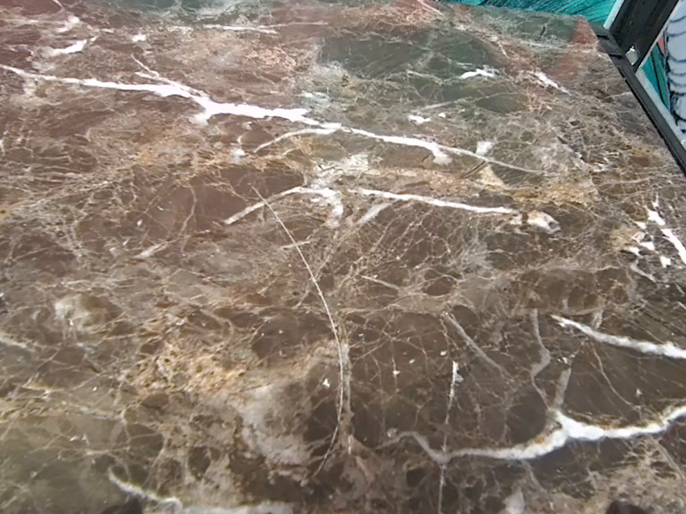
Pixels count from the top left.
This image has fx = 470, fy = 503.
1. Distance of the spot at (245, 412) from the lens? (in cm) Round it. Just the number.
17
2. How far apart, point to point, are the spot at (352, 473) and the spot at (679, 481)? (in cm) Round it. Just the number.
12
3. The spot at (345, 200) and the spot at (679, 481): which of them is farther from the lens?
spot at (345, 200)
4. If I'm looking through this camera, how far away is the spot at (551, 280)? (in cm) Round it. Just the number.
22
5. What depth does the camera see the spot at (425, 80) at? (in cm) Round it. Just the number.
31
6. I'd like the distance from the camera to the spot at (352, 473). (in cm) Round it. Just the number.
16
